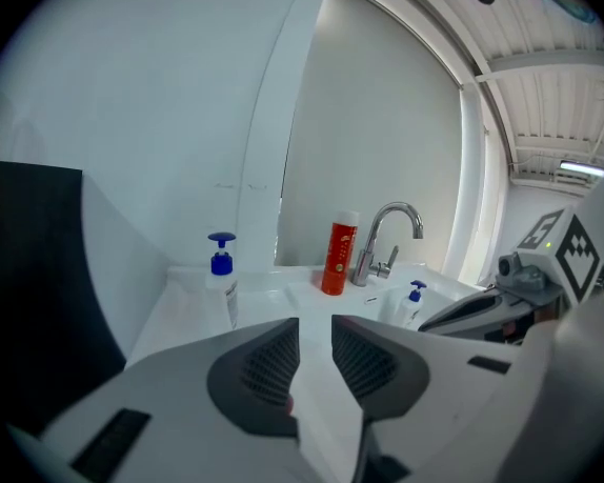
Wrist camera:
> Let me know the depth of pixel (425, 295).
497 mm.
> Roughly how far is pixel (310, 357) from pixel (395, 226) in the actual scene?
726 mm.
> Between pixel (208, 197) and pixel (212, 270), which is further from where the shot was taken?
Pixel (208, 197).
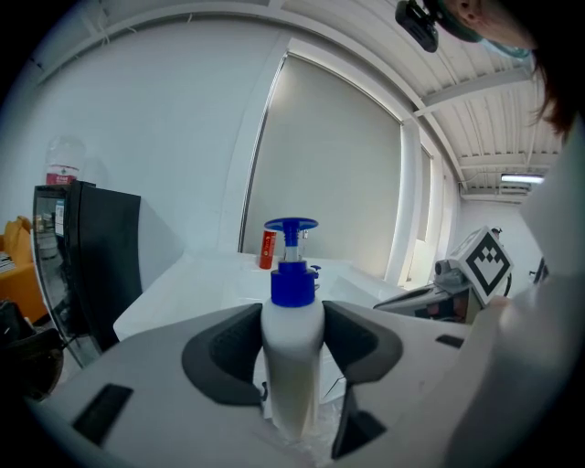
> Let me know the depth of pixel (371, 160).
1099 mm.
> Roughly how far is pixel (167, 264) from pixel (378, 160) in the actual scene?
1817 mm.
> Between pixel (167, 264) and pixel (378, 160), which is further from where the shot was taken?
Pixel (378, 160).
